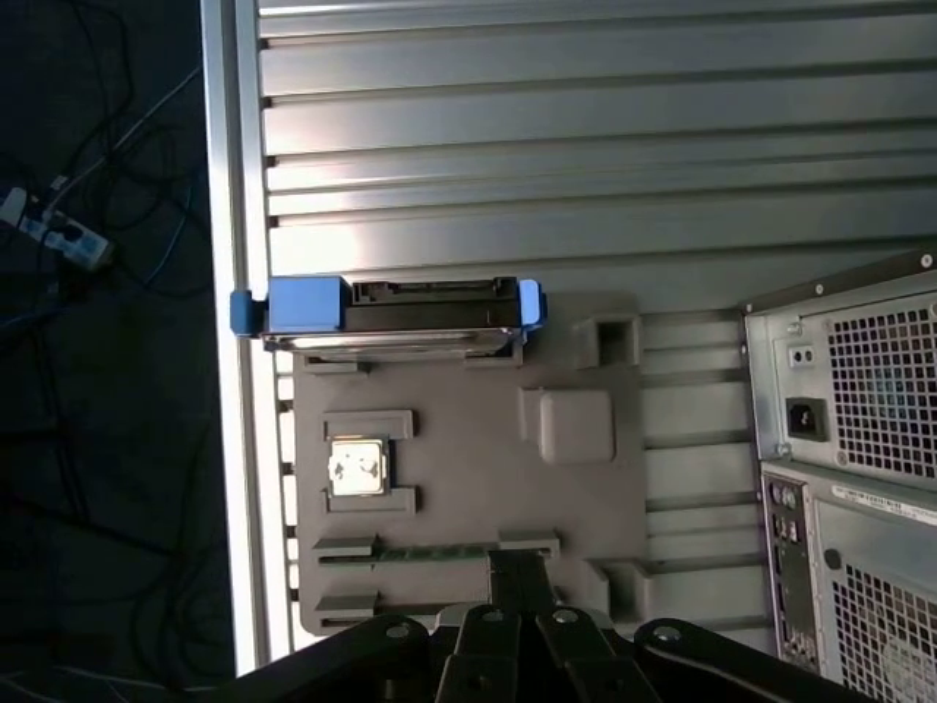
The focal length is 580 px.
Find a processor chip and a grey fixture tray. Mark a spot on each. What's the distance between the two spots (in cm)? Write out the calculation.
Processor chip: at (357, 469), depth ≈ 34.8 cm
Grey fixture tray: at (469, 440), depth ≈ 36.2 cm
Offset in the image plane ≈ 6.9 cm
Depth offset = 36.2 - 34.8 = 1.4 cm
Distance = √(offset in the image plane² + depth offset²) = √(6.9² + 1.4²) = 7.0 cm
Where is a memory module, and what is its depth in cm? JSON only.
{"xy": [425, 552], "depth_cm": 35.1}
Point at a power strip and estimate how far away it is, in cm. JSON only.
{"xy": [50, 227], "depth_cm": 114.1}
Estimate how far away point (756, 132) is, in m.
0.380
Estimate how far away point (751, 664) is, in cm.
9.8
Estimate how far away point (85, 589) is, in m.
1.156
